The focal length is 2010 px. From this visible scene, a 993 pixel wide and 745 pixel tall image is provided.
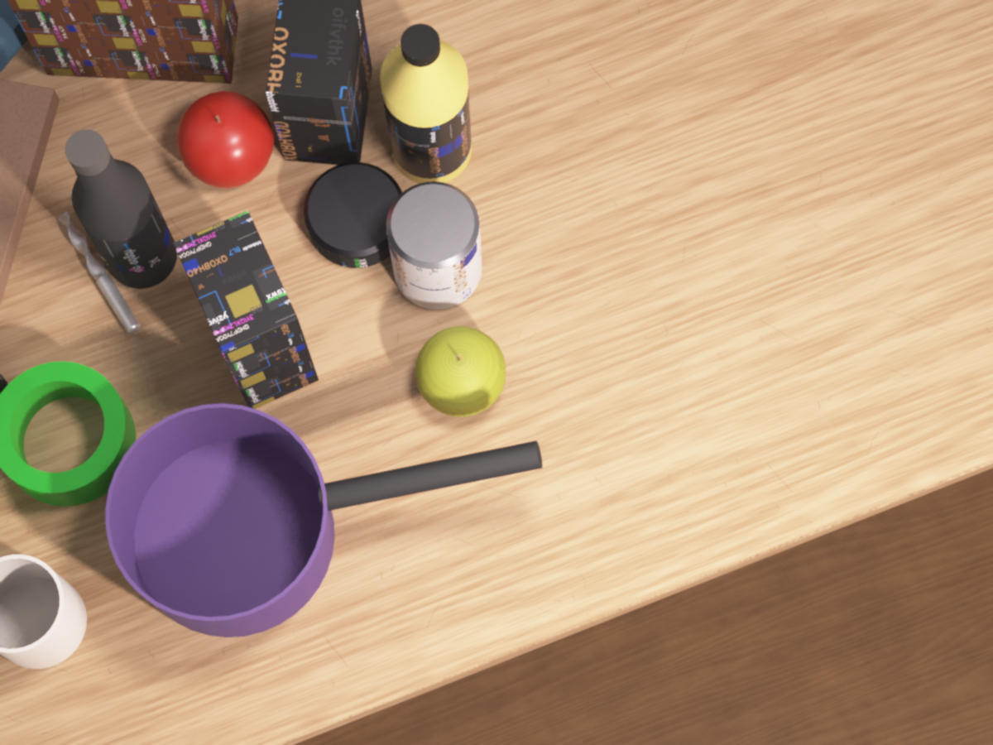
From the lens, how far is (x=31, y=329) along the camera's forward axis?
1.677 meters

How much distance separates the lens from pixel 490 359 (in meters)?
1.601

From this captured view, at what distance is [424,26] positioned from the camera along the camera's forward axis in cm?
152.6

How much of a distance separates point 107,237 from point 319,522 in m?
0.283

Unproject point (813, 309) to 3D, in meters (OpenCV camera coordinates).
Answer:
(0.264, -0.053, 1.674)

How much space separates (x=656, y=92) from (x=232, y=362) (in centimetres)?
46.0

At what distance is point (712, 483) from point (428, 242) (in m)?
0.305

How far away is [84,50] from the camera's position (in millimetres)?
1690

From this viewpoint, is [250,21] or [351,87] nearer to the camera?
[351,87]

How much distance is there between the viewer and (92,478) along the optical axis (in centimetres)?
159.0

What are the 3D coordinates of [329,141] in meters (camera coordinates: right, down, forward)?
(-0.139, -0.192, 1.667)

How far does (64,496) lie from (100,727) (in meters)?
0.185

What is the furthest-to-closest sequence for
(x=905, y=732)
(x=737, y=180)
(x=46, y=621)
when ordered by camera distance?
(x=905, y=732) > (x=737, y=180) > (x=46, y=621)

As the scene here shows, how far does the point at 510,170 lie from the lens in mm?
1713

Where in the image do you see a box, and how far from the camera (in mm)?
[247, 310], 1504 mm

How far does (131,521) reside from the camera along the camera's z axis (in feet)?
5.281

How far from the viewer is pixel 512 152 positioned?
1.717m

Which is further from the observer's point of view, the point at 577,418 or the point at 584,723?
the point at 584,723
